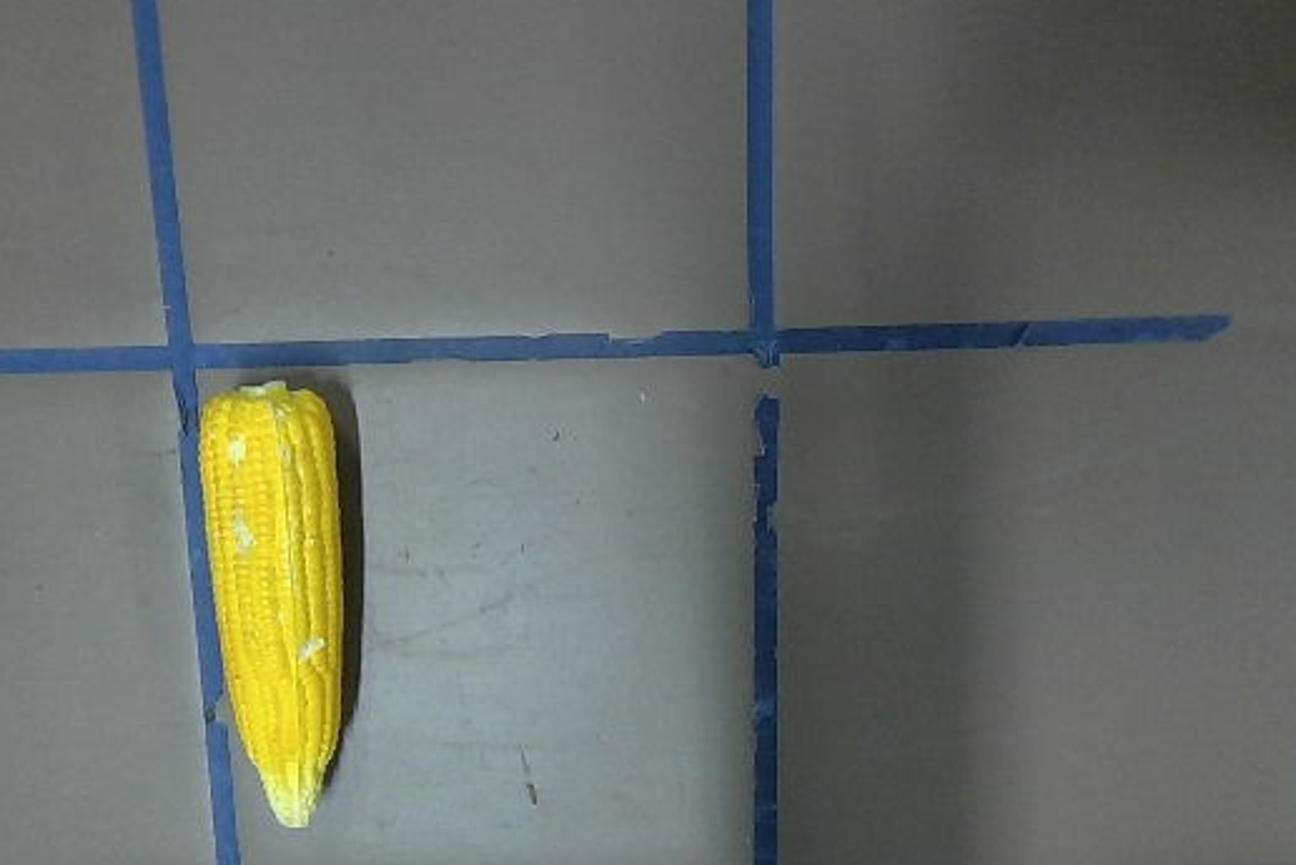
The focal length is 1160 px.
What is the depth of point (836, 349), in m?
0.47
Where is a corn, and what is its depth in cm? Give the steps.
Pixel: (271, 495)
Edges: (263, 387), (292, 825)
Size in the image = √((292 − 263)² + (825 − 387)²) = 439 px
Real size ≈ 18.3 cm
Distance from the camera = focal length × real size ÷ size in the image = 1160 × 18.3 ÷ 439 = 48.4 cm
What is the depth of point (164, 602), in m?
0.50
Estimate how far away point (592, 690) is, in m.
0.50
